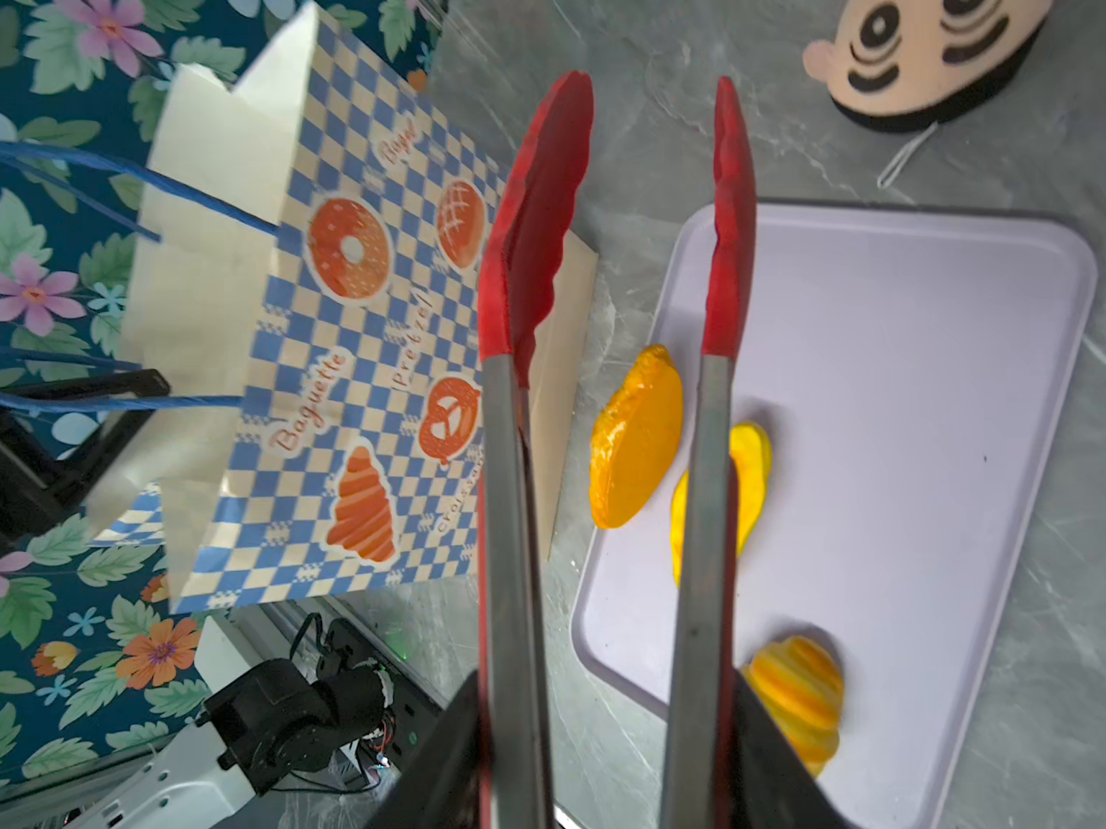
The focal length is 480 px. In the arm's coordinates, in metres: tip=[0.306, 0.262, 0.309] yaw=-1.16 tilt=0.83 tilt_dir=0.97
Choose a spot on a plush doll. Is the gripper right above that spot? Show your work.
Plush doll: pixel (917, 61)
Spot straight below the gripper: (803, 572)
Offset right in the image ≈ 0.096 m
Offset up in the image ≈ 0.281 m
Image right, in the arm's axes = (cos(yaw), sin(yaw)) = (cos(-1.16), sin(-1.16)) = (0.399, -0.917)
Image up, in the arm's axes = (-sin(yaw), cos(yaw)) = (0.917, 0.399)
Move = offset right × image right + offset up × image up = 0.096 × (0.399, -0.917) + 0.281 × (0.917, 0.399) = (0.296, 0.024) m
Goal = tip + move = (0.306, 0.262) + (0.296, 0.024) = (0.602, 0.286) m
Distance to move = √(0.296² + 0.024²) = 0.297 m
Lined up (within 0.02 m)? 0.297 ≥ 0.02, so no
